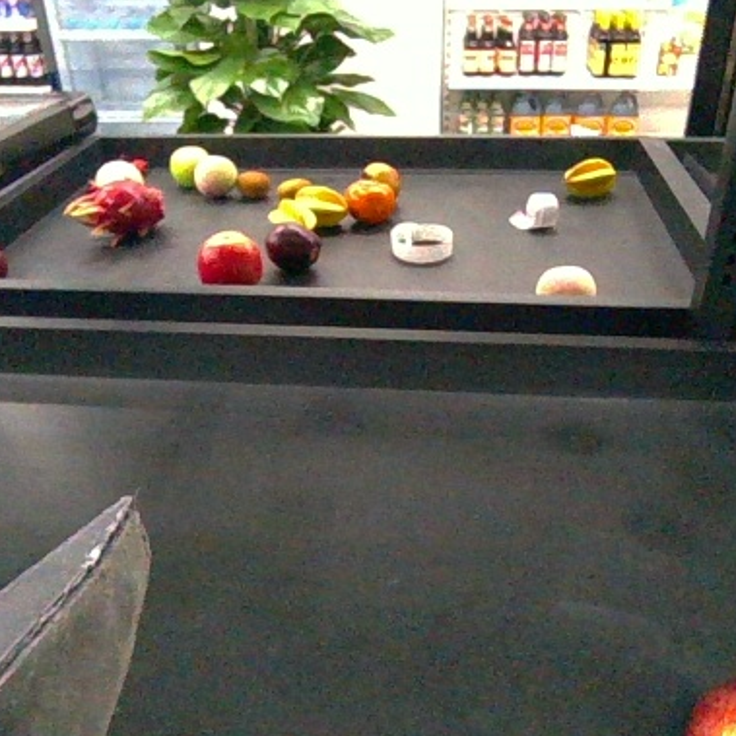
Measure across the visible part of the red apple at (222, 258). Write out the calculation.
Physical size ≈ 8.8 cm
Edge pixels: (199, 258), (261, 258)
Size in the image = 261 - 199 = 62 px
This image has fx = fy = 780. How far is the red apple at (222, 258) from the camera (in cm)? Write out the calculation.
Depth = focal length * physical size / size in the image = 780 * 8.8 / 62 = 110.7 cm
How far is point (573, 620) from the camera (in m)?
0.62
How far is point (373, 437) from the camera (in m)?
0.84
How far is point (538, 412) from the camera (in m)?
0.87
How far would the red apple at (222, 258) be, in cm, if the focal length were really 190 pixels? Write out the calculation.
Depth = focal length * physical size / size in the image = 190 * 8.8 / 62 = 27.0 cm
